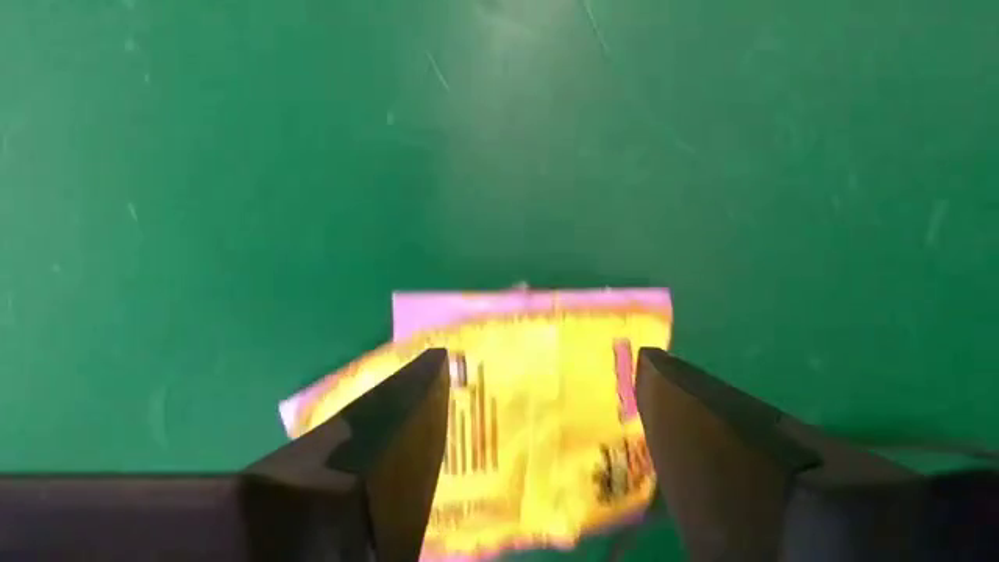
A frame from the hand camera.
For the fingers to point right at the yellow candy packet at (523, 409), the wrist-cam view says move down.
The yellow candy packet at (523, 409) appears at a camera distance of 0.14 metres.
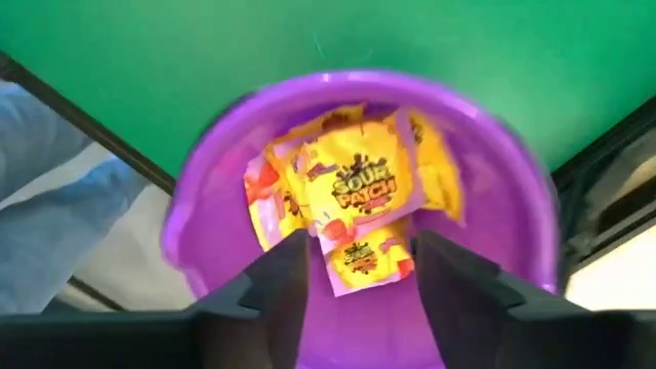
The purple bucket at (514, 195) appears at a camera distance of 0.13 metres.
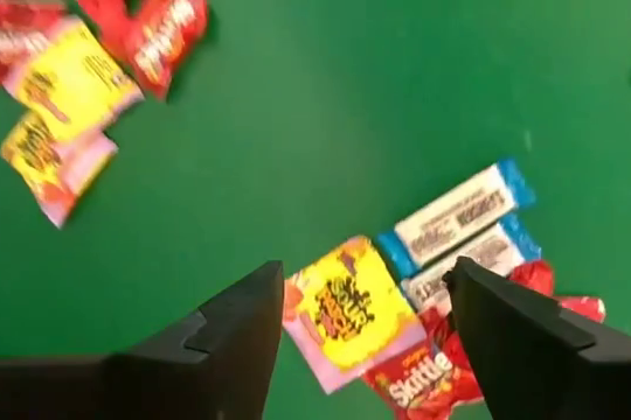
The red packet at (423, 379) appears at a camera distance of 0.24 metres.
